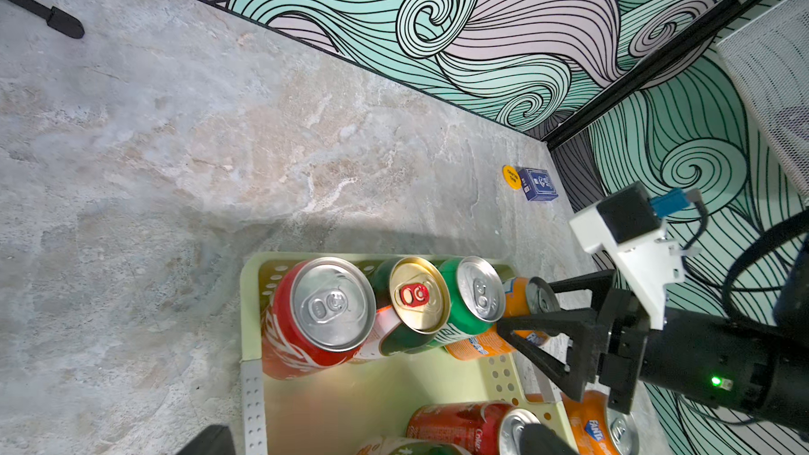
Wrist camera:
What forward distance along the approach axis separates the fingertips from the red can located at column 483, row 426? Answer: Close to 8.3 centimetres.
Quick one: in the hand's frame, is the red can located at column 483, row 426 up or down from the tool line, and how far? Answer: The up/down offset of the red can located at column 483, row 426 from the tool axis, in the end effector's frame, is 10.4 centimetres down.
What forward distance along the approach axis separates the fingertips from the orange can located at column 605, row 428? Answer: Close to 12.4 centimetres.
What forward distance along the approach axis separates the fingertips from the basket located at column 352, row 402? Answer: Close to 13.4 centimetres.
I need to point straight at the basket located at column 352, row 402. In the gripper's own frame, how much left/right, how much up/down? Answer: The in-plane displacement from the gripper axis to the basket located at column 352, row 402 amounts to 2.1 centimetres to the left and 14.1 centimetres down.
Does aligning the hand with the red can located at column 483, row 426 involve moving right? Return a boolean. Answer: True
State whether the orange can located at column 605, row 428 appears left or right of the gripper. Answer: That's right.
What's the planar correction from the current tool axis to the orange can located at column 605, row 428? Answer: Move 21.5 centimetres to the right and 16.2 centimetres down.
